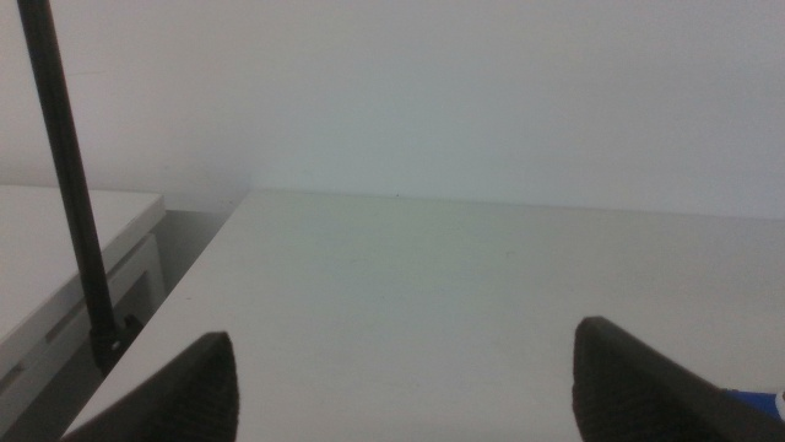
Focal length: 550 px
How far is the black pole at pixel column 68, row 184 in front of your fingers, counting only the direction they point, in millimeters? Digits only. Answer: 311
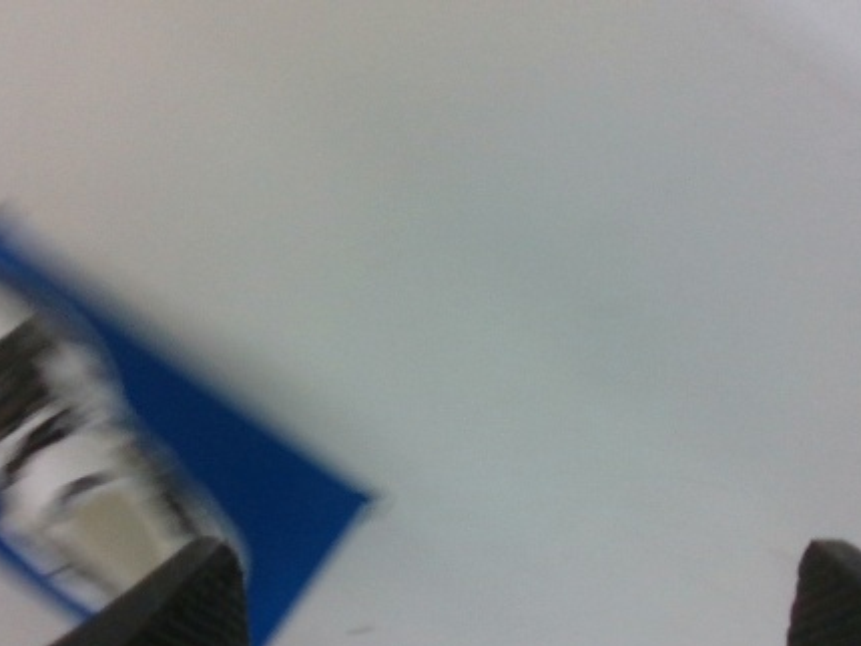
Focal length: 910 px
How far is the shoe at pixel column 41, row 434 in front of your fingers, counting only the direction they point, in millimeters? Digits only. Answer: 174
